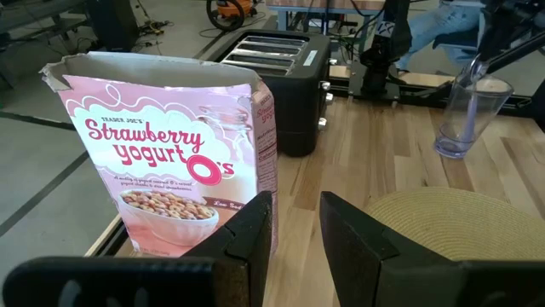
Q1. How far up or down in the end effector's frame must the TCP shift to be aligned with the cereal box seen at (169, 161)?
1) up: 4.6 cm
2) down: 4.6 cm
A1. 2

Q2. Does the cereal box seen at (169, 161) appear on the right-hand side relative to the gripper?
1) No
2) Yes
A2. 1

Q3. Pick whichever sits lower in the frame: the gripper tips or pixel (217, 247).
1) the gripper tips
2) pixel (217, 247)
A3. 2

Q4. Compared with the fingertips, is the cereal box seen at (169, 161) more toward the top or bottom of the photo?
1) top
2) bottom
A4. 1

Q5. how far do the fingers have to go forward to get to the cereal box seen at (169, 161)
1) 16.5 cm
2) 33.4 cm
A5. 1

